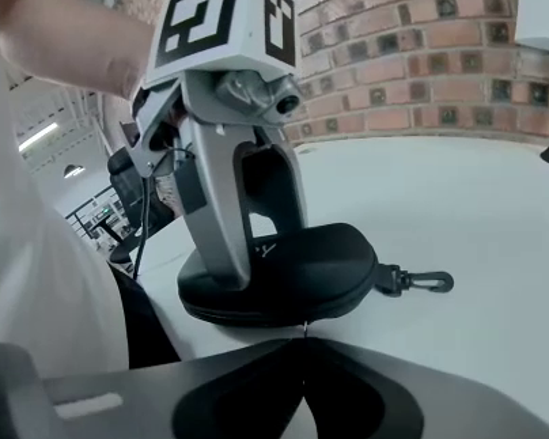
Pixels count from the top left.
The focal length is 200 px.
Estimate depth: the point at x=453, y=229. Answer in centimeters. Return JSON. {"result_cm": 15.8}
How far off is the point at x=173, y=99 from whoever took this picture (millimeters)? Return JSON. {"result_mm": 103}
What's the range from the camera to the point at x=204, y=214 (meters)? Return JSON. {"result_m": 0.107}
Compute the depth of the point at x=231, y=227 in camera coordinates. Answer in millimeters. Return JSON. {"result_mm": 110}
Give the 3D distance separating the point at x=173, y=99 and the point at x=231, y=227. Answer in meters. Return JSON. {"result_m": 0.078}
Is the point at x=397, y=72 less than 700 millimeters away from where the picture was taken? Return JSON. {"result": true}
